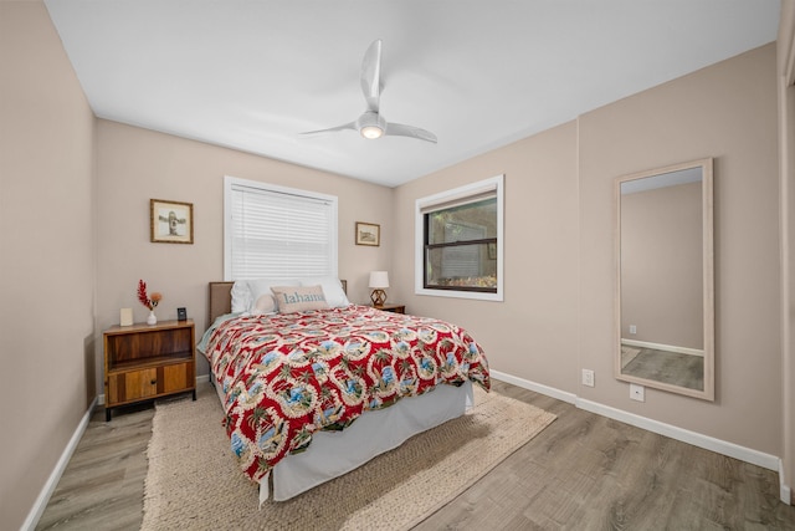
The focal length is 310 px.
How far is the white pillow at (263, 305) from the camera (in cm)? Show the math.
Opposite edges: (250, 310), (277, 309)
Real size ≈ 26.7 cm
Size in the image = sqrt((277 - 250)^2 + (310 - 309)^2) = 27 px
Depth = focal length * real size / size in the image = 310 * 26.7 / 27 = 306.6 cm
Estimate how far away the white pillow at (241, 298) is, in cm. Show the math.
Opposite edges: (241, 279), (241, 313)
Real size ≈ 35.1 cm
Size in the image = 313 - 279 = 34 px
Depth = focal length * real size / size in the image = 310 * 35.1 / 34 = 320.0 cm
